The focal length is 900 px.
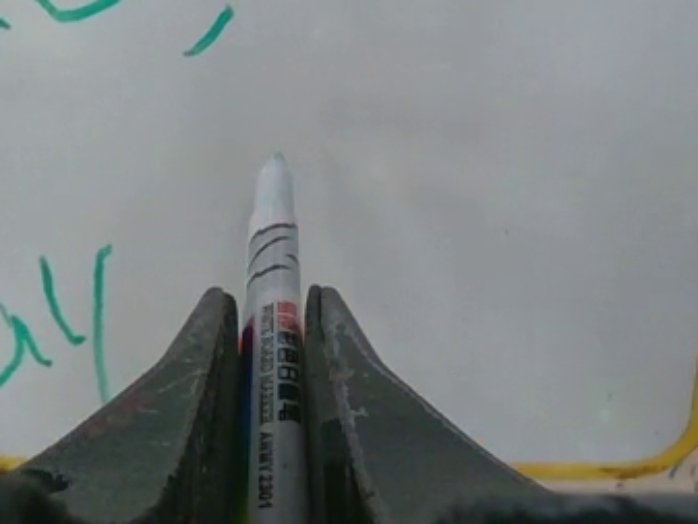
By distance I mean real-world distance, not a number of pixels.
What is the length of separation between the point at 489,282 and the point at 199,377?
0.174 meters

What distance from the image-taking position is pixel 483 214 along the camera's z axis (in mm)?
255

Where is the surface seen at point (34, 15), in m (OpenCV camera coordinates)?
(-0.084, -0.066, 0.230)

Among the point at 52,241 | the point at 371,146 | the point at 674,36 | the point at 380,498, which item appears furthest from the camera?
the point at 52,241

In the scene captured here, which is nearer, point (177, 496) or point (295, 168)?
point (177, 496)

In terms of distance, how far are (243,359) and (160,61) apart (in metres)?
0.132

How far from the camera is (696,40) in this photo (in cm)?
22.5

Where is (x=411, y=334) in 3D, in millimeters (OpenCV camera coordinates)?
(18, 21, 277)

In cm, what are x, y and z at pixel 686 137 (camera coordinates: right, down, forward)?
(8.9, -3.3, 23.9)

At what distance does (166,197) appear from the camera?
0.258 metres

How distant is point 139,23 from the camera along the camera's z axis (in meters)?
0.230

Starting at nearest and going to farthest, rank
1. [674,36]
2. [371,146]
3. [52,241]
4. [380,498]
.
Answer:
[380,498], [674,36], [371,146], [52,241]

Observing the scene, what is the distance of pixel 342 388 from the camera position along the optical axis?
0.330 ft

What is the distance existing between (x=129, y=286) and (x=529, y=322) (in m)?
0.122

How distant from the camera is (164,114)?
0.801ft

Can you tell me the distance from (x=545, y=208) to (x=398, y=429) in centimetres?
17.3

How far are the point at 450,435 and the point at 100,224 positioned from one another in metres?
0.195

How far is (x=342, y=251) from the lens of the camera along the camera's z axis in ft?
0.865

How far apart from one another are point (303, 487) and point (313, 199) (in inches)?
6.14

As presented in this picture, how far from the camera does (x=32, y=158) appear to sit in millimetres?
253

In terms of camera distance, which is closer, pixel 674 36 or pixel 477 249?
pixel 674 36

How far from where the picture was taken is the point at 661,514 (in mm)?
36

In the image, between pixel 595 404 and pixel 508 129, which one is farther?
pixel 595 404
